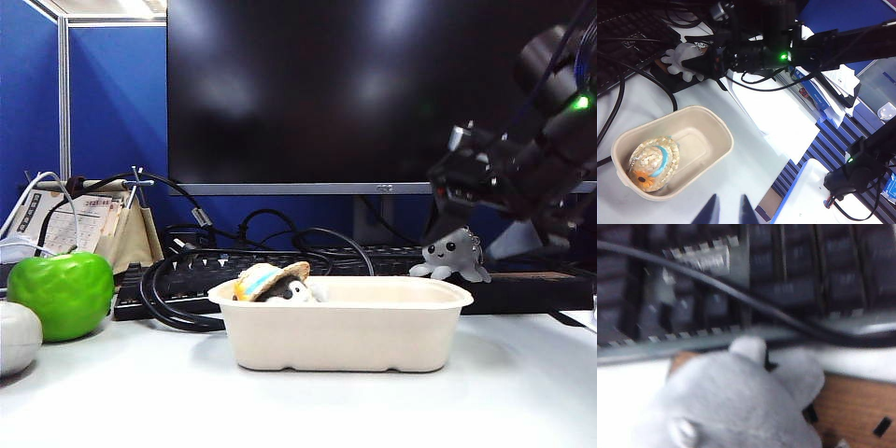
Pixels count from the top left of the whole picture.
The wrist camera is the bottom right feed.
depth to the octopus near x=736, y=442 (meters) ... 0.08
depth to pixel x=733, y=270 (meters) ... 0.17
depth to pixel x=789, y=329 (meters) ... 0.15
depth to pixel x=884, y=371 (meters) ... 0.16
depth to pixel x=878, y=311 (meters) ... 0.14
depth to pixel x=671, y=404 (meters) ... 0.08
